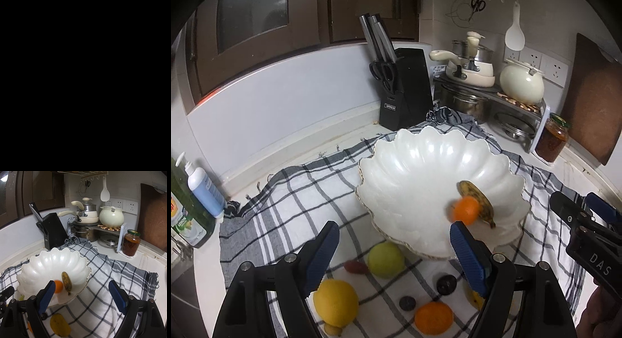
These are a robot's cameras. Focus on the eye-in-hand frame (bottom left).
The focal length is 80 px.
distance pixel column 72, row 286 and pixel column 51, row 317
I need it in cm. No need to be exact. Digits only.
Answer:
13
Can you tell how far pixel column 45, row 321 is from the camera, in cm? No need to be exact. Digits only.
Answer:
16
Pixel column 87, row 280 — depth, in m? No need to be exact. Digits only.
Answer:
0.23
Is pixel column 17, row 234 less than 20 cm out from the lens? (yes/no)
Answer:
no
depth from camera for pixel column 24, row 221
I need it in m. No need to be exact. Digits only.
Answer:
0.37
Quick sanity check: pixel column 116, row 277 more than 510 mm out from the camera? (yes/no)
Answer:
no
